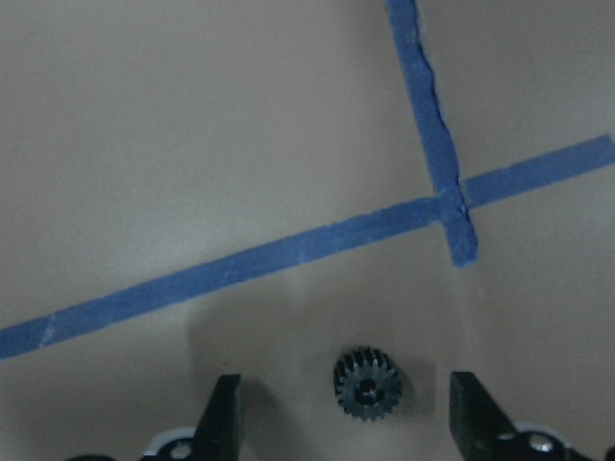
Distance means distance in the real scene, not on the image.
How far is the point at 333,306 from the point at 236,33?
93mm

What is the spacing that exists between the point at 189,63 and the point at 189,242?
5.6 cm

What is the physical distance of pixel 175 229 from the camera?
0.15m

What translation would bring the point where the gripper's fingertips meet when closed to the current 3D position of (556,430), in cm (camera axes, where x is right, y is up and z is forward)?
(7.8, -1.5, 0.2)

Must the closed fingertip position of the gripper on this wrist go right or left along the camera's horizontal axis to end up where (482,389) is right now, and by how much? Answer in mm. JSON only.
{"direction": "right", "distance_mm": 41}

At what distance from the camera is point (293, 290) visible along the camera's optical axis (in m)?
0.15

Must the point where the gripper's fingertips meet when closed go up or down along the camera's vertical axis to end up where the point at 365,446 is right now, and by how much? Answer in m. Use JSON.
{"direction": "down", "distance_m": 0.020}

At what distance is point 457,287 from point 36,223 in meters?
0.14

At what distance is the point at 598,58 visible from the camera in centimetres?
14.3

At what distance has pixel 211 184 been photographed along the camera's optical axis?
0.14 metres

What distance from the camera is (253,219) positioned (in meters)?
0.15

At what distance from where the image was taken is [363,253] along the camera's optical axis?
150 mm

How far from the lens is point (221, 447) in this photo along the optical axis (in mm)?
116

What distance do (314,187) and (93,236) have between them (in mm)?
74

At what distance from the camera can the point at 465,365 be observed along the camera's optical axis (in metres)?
0.16

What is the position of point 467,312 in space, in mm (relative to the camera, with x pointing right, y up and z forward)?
(54, -28, 154)

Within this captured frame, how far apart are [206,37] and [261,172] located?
44mm

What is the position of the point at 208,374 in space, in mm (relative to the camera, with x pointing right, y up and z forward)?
(-35, -49, 154)

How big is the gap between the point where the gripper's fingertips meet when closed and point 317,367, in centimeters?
1.5

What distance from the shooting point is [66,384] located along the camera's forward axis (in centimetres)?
15.3

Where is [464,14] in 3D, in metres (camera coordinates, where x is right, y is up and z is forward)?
(0.048, 0.068, 0.139)

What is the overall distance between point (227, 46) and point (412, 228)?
83 mm
